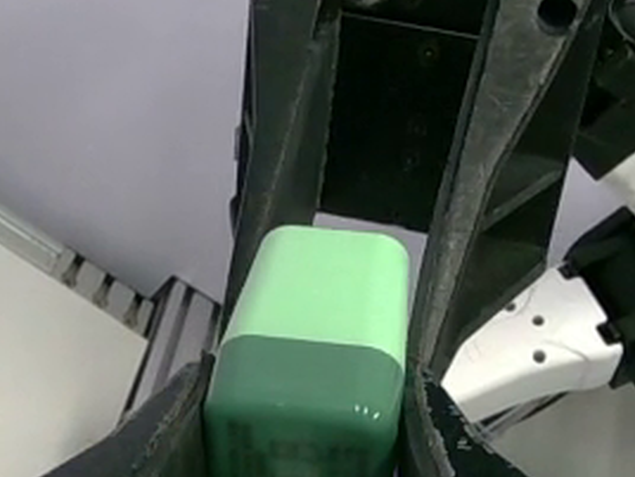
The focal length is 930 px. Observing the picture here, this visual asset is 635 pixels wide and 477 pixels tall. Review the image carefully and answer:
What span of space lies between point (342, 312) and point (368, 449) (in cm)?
2.4

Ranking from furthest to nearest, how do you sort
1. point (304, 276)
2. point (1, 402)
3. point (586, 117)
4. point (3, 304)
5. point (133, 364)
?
1. point (133, 364)
2. point (3, 304)
3. point (1, 402)
4. point (586, 117)
5. point (304, 276)

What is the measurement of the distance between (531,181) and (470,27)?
1.44 inches

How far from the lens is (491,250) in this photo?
20.6 cm

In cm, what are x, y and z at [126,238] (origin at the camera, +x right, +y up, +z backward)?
(-16.4, 0.0, -80.6)

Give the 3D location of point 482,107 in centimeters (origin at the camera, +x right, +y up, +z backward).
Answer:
(3.1, 2.4, -17.3)

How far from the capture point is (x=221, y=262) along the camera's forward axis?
2.681 ft

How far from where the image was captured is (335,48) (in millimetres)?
193

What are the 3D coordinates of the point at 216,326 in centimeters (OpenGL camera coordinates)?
(-8.8, -7.7, -81.8)

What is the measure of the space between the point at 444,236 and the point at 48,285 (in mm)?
595

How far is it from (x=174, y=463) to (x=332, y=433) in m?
0.019

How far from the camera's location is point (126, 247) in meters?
0.812

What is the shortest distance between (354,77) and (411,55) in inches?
0.55

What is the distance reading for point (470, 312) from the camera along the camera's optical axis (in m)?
0.190

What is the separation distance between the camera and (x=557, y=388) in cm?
52.3

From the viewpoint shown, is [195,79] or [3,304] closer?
[3,304]

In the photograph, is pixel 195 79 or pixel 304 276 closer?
pixel 304 276

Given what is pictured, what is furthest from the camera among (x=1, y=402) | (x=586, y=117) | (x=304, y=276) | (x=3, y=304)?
(x=3, y=304)

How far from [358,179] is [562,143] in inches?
1.95

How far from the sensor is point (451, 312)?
0.163 m

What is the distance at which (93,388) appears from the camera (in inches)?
26.25

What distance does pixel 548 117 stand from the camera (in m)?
0.200

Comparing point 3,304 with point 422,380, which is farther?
point 3,304
